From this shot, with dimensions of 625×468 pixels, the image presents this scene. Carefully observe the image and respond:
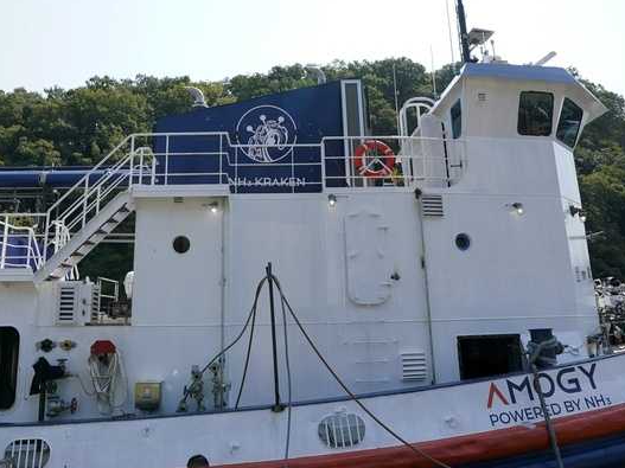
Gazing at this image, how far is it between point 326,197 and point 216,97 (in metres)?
32.3

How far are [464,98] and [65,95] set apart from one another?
42089 millimetres

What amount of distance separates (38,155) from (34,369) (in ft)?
93.2

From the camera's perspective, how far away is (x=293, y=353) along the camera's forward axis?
6931mm

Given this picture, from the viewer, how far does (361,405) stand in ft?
18.8

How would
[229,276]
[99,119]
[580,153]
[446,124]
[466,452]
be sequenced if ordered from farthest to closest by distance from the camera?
[580,153] > [99,119] > [446,124] > [229,276] > [466,452]

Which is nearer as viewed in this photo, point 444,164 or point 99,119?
point 444,164

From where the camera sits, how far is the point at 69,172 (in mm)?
14419

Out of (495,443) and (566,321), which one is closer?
(495,443)

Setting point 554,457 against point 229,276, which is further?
point 229,276

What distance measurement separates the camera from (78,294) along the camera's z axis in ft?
22.3

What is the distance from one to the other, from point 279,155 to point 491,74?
10.1ft

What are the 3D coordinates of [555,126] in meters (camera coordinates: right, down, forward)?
(3.37, -1.52, 8.28)

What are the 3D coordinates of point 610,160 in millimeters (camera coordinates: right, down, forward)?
(21130, -5315, 42747)

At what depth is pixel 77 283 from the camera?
6.75 metres

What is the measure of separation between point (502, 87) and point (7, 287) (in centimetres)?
700

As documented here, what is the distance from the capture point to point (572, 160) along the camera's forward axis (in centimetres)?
886

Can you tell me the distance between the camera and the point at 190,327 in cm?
686

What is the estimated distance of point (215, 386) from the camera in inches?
261

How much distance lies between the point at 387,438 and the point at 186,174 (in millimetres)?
4032

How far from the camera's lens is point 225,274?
23.1 ft

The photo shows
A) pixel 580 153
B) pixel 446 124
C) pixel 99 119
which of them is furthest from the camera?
pixel 580 153

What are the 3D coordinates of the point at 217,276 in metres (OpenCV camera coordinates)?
(-1.21, 0.53, 7.06)
